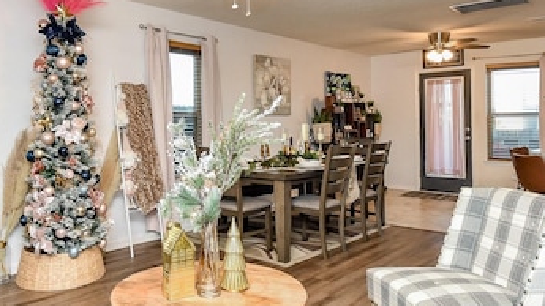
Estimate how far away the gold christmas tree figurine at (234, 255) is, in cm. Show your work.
Opposite edges: (235, 218), (234, 292)
True size ≈ 31.5 cm
Apparent size = √((235 - 234)² + (292 - 218)²) = 74 px
Focal length ≈ 480 px
Depth = focal length × true size / apparent size = 480 × 31.5 / 74 = 204.3 cm
